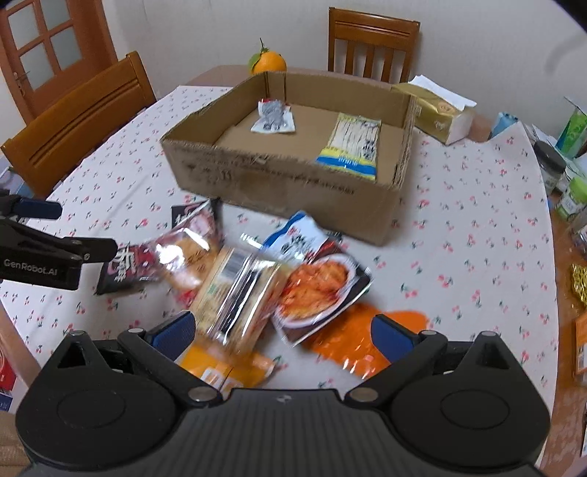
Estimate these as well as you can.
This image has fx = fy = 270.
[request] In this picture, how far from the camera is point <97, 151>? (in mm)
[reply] about 418 millimeters
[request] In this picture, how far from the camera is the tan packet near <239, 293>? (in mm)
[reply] about 200 millimeters
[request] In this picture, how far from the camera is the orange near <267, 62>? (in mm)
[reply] about 467 millimeters
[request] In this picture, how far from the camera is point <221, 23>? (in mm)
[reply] about 1052 millimeters
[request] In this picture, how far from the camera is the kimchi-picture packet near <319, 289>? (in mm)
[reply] about 201 millimeters
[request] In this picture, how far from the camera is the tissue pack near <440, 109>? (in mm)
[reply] about 340 millimeters
